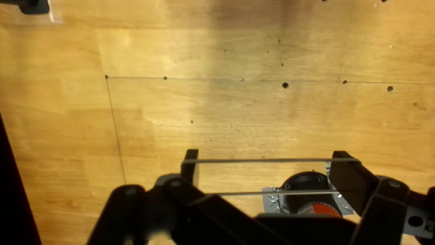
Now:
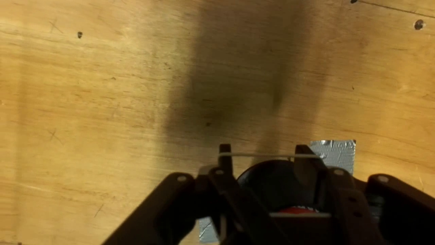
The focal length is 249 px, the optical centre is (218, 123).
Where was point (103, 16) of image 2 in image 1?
[202, 111]
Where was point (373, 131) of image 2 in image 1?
[366, 151]
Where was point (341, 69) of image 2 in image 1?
[340, 119]
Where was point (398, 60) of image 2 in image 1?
[377, 110]
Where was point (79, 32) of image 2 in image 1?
[191, 120]
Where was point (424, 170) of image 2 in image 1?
[404, 170]
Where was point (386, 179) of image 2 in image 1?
on the gripper
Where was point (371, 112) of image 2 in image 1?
[362, 140]
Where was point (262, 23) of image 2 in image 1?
[288, 102]
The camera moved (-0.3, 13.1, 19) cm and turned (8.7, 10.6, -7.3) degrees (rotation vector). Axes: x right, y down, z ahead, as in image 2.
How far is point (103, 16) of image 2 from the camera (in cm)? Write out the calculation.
In image 1: (202, 111)
Lens distortion: small
Without the rotation = (202, 111) rotated by (-8.7, -10.6, 7.3) degrees = (154, 144)
Disparity in y = 144 - 16 = 128 px
Pixels from centre = 144 - 123 = 21 px
Depth = (focal length · move down - pixels from centre · move ahead) / disparity = (249 · 13.1 - 21 · 19) / 128 = (3261.9 - 399) / 128 = 2862.9 / 128 = 22.4 cm
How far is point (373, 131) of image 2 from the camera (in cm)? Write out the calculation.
In image 1: (366, 151)
Lens distortion: small
Without the rotation = (366, 151) rotated by (-8.7, -10.6, 7.3) degrees = (306, 201)
Disparity in y = 201 - 131 = 70 px
Pixels from centre = 201 - 123 = 78 px
Depth = (focal length · move down - pixels from centre · move ahead) / disparity = (249 · 13.1 - 78 · 19) / 70 = (3261.9 - 1482) / 70 = 1779.9 / 70 = 25.4 cm
